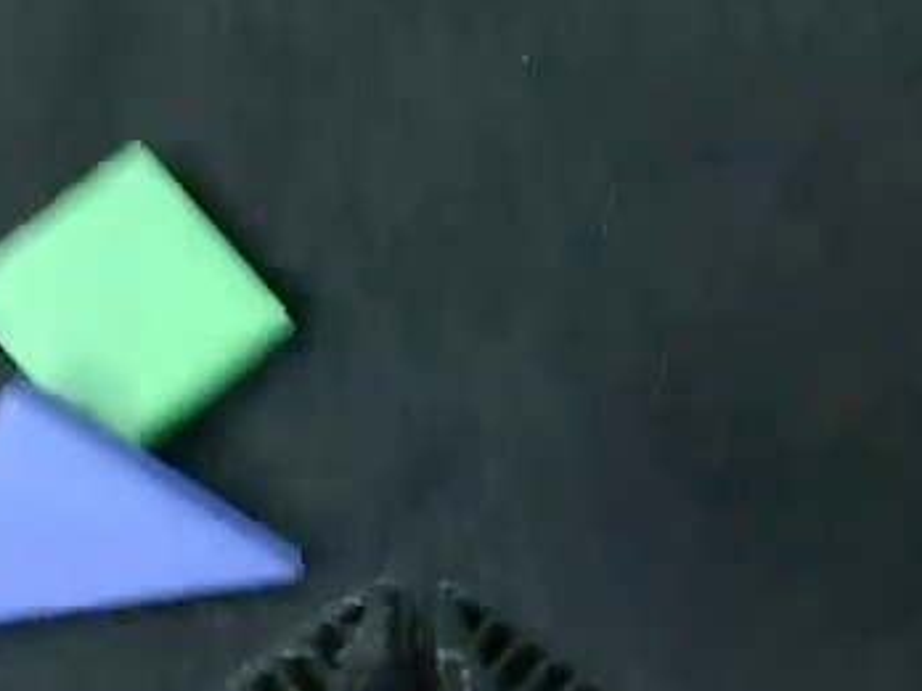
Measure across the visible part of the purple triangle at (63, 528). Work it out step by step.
True size ≈ 3.1 cm
Edges: (46, 399), (74, 609)
Apparent size = √((74 − 46)² + (609 − 399)²) = 212 px
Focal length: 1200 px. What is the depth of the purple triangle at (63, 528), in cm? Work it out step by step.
Depth = focal length × true size / apparent size = 1200 × 3.1 / 212 = 17.5 cm
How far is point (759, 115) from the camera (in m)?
0.191
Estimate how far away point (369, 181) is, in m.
0.191
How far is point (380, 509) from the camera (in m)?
0.185
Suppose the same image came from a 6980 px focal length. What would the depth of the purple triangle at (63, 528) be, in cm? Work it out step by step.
Depth = focal length × true size / apparent size = 6980 × 3.1 / 212 = 102.1 cm
